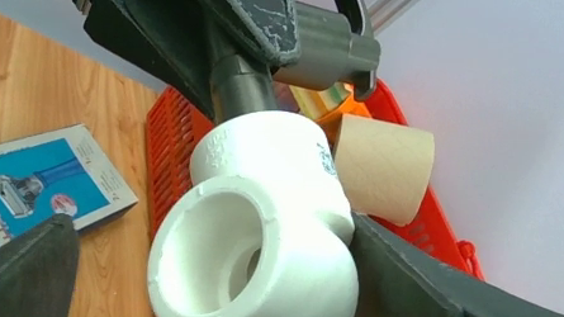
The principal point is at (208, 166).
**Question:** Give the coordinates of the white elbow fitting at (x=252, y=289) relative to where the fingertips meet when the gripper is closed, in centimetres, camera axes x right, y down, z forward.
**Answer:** (1.4, 0.5, -4.9)

